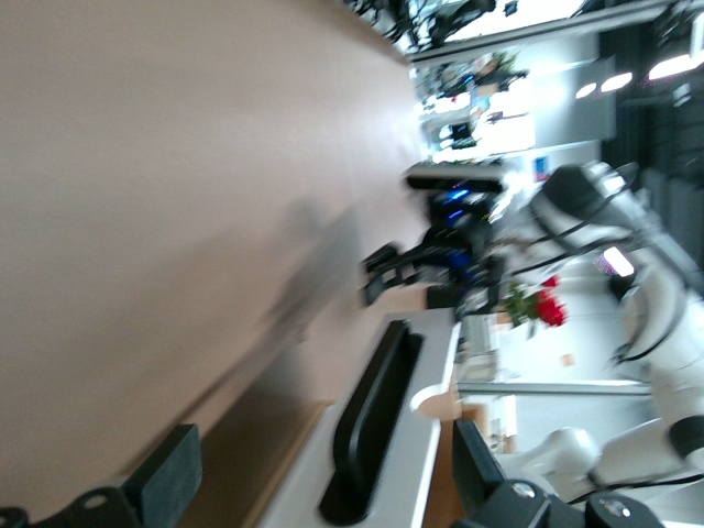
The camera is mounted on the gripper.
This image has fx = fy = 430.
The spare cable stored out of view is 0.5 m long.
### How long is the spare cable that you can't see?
The spare cable is 0.5 m long.

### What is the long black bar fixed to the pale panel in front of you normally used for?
It is a handle, normally used for pulling something open or shut.

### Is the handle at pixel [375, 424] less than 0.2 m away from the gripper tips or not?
Yes

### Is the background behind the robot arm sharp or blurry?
Somewhat blurry.

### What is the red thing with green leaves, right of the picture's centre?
It looks like a bunch of red flowers.

